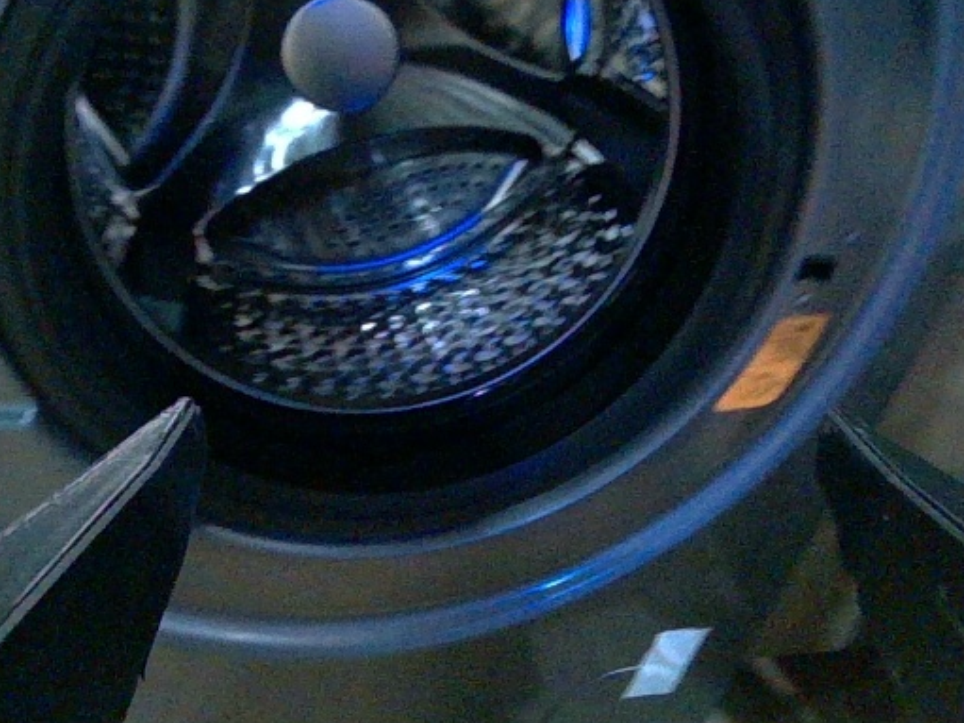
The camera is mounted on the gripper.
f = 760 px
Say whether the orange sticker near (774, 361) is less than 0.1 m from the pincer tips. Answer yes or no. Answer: No
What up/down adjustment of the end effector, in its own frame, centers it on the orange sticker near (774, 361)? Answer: Down by 0.150 m
